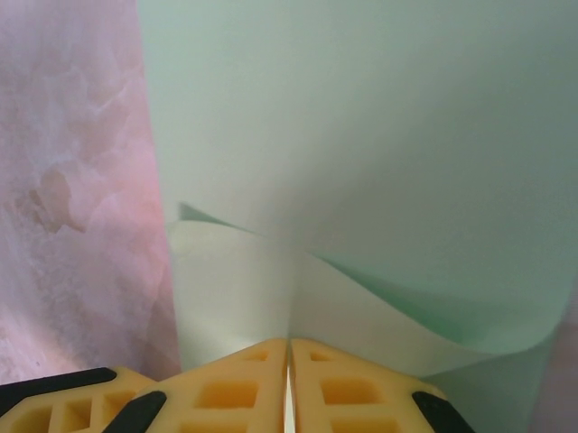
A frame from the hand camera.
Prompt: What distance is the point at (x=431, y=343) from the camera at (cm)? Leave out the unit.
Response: 7.1

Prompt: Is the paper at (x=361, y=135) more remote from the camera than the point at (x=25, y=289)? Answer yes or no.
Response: no

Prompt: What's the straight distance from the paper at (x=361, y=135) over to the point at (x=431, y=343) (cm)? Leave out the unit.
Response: 4.4

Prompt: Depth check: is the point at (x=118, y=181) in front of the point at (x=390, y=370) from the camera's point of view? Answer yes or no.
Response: no

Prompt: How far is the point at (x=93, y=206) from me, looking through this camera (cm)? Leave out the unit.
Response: 13.2

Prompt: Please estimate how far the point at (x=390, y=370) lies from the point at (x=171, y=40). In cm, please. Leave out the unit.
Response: 9.4

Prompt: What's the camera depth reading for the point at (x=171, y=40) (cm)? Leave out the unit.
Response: 9.0

